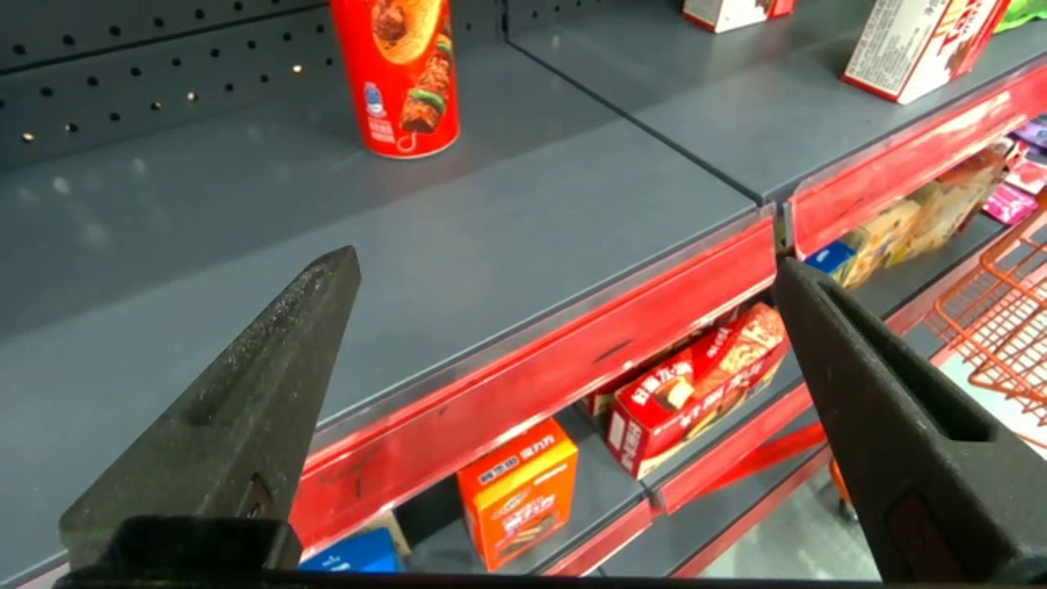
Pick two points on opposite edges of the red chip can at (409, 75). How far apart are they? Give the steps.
Physical size ~ 6.1 cm
Opposite edges: (350, 80), (453, 73)
Size in pixels = sqrt((453 - 350)**2 + (80 - 73)**2) = 103 px
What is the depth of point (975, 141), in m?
0.422
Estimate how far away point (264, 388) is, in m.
0.086
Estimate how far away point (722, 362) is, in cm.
62.9
